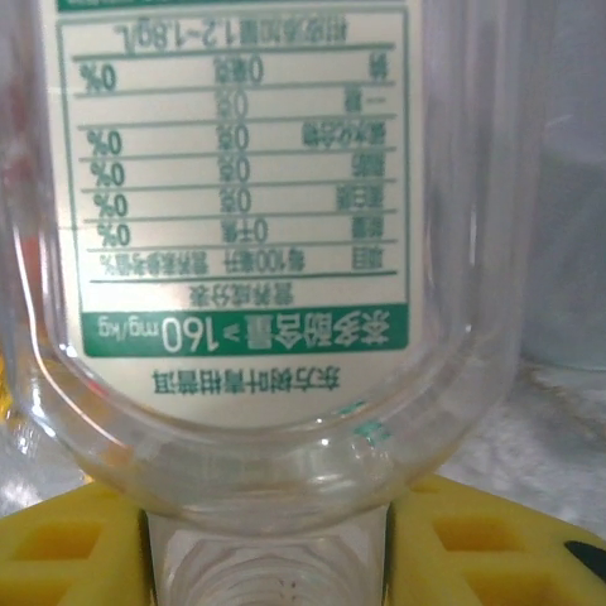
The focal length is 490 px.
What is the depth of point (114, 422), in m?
0.062
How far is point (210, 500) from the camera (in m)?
0.064
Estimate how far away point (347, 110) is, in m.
0.056
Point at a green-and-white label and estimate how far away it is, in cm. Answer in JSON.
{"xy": [239, 139], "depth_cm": 5.6}
